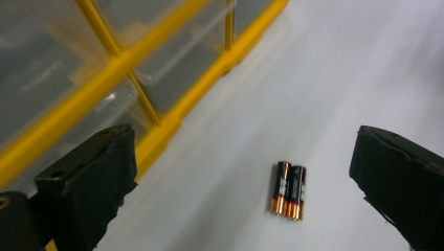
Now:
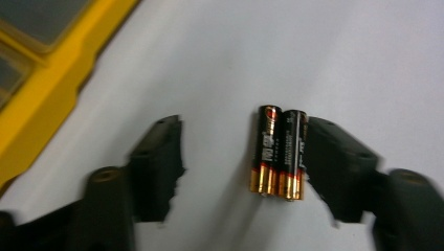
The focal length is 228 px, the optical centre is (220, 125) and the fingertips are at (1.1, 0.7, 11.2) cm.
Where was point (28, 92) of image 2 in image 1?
[147, 141]
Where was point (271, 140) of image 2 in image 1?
[285, 182]
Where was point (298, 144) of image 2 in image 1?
[301, 186]
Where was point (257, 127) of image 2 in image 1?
[276, 173]
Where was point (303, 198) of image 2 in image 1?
[302, 219]
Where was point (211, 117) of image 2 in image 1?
[247, 165]
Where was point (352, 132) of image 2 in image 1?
[334, 182]
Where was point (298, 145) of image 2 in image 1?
[301, 187]
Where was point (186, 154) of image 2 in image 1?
[231, 186]
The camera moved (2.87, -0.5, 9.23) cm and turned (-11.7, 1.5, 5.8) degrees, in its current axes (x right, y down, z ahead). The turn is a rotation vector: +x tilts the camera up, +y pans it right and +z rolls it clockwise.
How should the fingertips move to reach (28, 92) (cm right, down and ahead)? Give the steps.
In image 1: (147, 141)
Lens distortion: small
Corrected for the turn = (147, 141) rotated by (11.7, -1.5, -5.8) degrees = (140, 102)
Disparity in x = 140 − 28 = 112 px
Pixels from centre = 140 − 220 = -80 px
Depth = (focal length × move right − pixels from centre × move ahead) ÷ disparity = (228 × 2.87 − (-80) × 9.23) ÷ 112 = (654.36 − (-738.4)) ÷ 112 = 1392.76 ÷ 112 = 12.4 cm
Right of the camera ≈ -10.6 cm
Down from the camera ≈ -1.8 cm
Offset = (right, down, depth) − fingertips = (-10.6, -1.8, 12.4) − (1.1, 0.7, 11.2) = (-11.7, -2.5, 1.2) cm
Would the fingertips close on that exact spot? no
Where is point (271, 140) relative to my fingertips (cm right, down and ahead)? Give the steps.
In image 1: (285, 182)
Lens distortion: small
Corrected for the turn = (285, 182) rotated by (11.7, -1.5, -5.8) degrees = (280, 128)
Disparity in y = 128 − 140 = -12 px
Pixels from centre = 128 − 125 = 3 px
Depth = (focal length × move down − pixels from centre × move ahead) ÷ disparity = (228 × (-0.5) − 3 × 9.23) ÷ (-12) = (-114 − 27.69) ÷ (-12) = -141.69 ÷ (-12) = 11.8 cm
Right of the camera = (x − centre x) × depth ÷ focal length = (271 − 220) × 11.8 ÷ 228 = 2.6 cm
Down from the camera = (y − centre y) × depth ÷ focal length = (140 − 125) × 11.8 ÷ 228 = 0.8 cm
Offset = (right, down, depth) − fingertips = (2.6, 0.8, 11.8) − (1.1, 0.7, 11.2) = (1.5, 0.1, 0.6) cm
Would the fingertips close on that exact spot? yes
